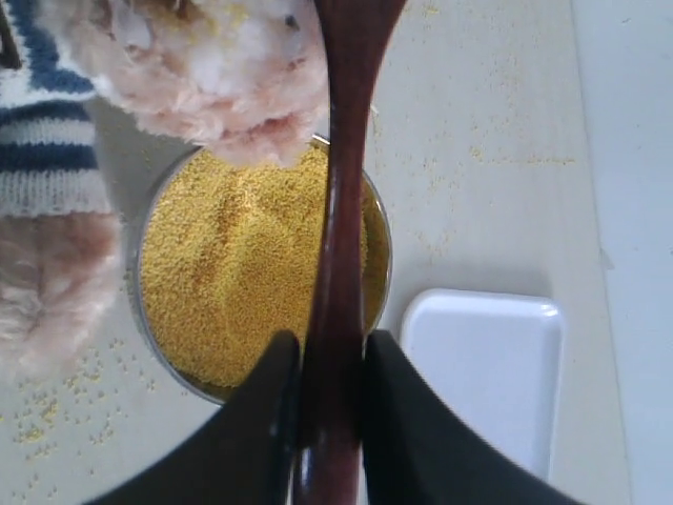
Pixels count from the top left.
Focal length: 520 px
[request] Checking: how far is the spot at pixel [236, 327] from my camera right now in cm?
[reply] Approximately 26.8 centimetres.
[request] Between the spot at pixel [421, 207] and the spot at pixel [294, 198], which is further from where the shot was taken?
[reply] The spot at pixel [421, 207].
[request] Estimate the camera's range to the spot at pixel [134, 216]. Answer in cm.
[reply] Approximately 27.5 centimetres.
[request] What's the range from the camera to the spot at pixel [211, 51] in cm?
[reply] Approximately 15.0 centimetres.
